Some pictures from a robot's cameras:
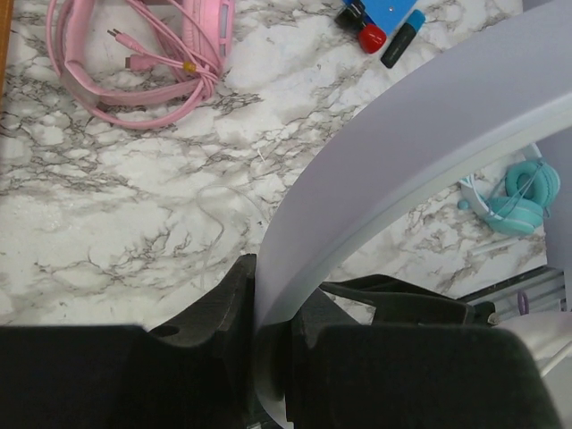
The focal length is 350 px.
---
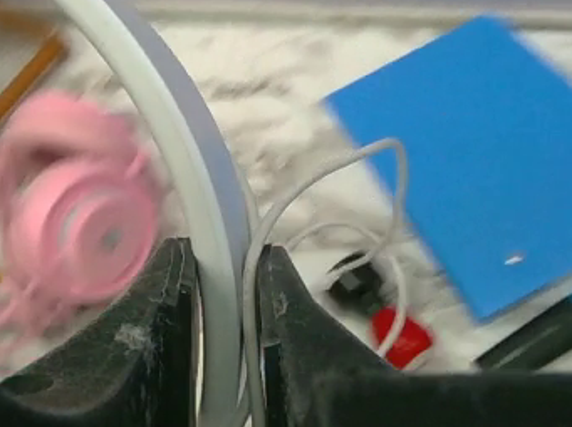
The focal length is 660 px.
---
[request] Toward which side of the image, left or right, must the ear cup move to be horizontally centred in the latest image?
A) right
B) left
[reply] A
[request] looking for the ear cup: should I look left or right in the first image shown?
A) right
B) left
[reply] A
